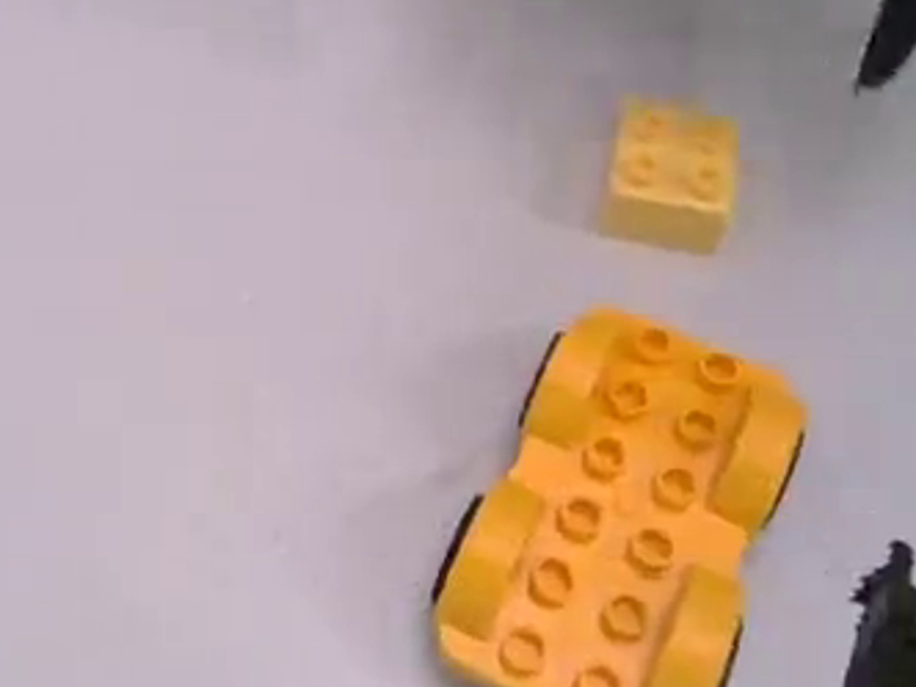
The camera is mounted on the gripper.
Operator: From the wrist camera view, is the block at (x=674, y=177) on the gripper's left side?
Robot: no
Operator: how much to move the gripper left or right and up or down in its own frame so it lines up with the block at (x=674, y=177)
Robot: right 3.7 inches / down 1.4 inches
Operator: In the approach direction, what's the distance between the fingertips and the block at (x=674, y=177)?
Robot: around 7.8 inches
